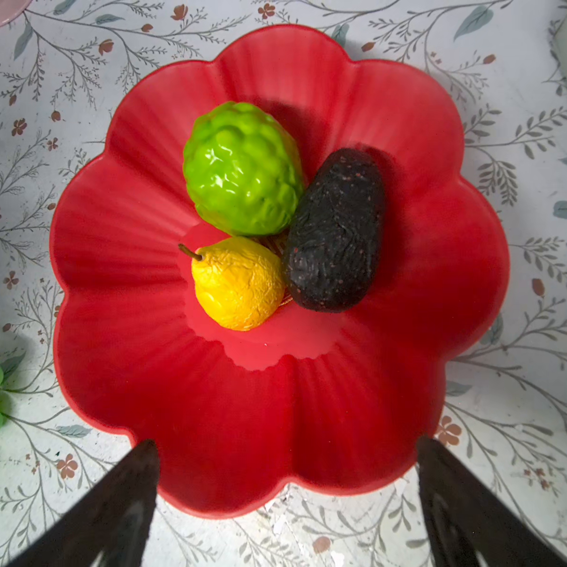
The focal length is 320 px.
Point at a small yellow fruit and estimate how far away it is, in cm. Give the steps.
Pixel: (236, 268)
Endpoints: (230, 237), (247, 330)
Apparent span = √((247 - 230)² + (330 - 237)²) = 95 px
Actual span ≈ 5.1 cm
Distance from the camera = focal length × actual span / apparent span = 320 × 5.1 / 95 = 17.2 cm
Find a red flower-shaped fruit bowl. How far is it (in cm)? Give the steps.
Pixel: (308, 400)
Endpoints: (80, 171), (444, 367)
Apparent span = √((444 - 80)² + (367 - 171)²) = 413 px
Actual span ≈ 23.6 cm
Distance from the camera = focal length × actual span / apparent span = 320 × 23.6 / 413 = 18.3 cm
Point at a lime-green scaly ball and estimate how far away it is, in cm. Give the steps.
Pixel: (242, 158)
Endpoints: (185, 179), (299, 159)
Apparent span = √((299 - 185)² + (179 - 159)²) = 116 px
Actual span ≈ 6.3 cm
Distance from the camera = focal length × actual span / apparent span = 320 × 6.3 / 116 = 17.4 cm
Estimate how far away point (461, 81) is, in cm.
22.1
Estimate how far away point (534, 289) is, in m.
0.188
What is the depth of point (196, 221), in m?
0.235
